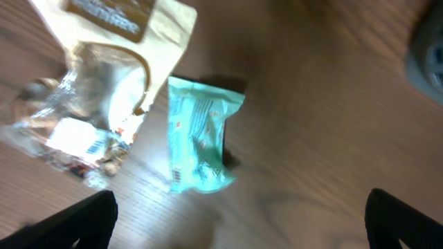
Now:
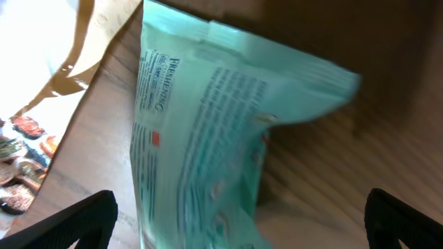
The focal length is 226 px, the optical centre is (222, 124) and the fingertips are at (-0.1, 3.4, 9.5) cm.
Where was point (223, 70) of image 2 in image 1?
[199, 98]
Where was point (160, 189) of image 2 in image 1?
[181, 145]
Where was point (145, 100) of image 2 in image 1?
[173, 113]
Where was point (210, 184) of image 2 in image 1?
[199, 139]
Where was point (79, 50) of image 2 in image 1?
[144, 97]
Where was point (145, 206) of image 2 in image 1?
[174, 154]
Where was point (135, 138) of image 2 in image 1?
[170, 128]
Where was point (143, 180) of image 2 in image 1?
[172, 143]
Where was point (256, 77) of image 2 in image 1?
[210, 99]
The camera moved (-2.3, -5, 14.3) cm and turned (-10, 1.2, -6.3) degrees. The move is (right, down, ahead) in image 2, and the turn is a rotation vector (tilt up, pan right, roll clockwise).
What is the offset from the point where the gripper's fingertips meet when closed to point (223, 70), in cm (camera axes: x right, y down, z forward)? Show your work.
Same point in image 1: (199, 98)
Lens distortion: small
With the camera's turn undone = (199, 98) rotated by (10, -1.2, 6.3) degrees = (199, 54)
Disparity in x = 199 − 223 = -24 px
Pixels from centre = 199 − 222 = -23 px
Depth = (focal length × move right − pixels from centre × move ahead) / disparity = (226 × (-2.3) − (-23) × 14.3) / (-24) = (-519.8 − (-328.9)) / (-24) = -190.9 / (-24) = 8.0 cm
Right of the camera = (x − centre x) × depth / focal length = (223 − 222) × 8.0 / 226 = 0.0 cm
Down from the camera = (y − centre y) × depth / focal length = (70 − 124) × 8.0 / 226 = -1.9 cm
Offset = (right, down, depth) − fingertips = (0.0, -1.9, 8.0) − (-0.1, 3.4, 9.5) = (0.1, -5.3, -1.5) cm
Between the fingers? no
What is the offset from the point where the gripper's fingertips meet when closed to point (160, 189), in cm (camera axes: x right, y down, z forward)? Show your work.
Same point in image 1: (181, 145)
Lens distortion: small
With the camera's turn undone = (181, 145) rotated by (10, -1.2, 6.3) degrees = (176, 101)
Disparity in y = 101 − 189 = -88 px
Pixels from centre = 101 − 124 = -23 px
Depth = (focal length × move down − pixels from centre × move ahead) / disparity = (226 × (-5) − (-23) × 14.3) / (-88) = (-1130 − (-328.9)) / (-88) = -801.1 / (-88) = 9.1 cm
Right of the camera = (x − centre x) × depth / focal length = (160 − 222) × 9.1 / 226 = -2.5 cm
Down from the camera = (y − centre y) × depth / focal length = (189 − 124) × 9.1 / 226 = 2.6 cm
Offset = (right, down, depth) − fingertips = (-2.5, 2.6, 9.1) − (-0.1, 3.4, 9.5) = (-2.4, -0.8, -0.4) cm
Between the fingers? maybe
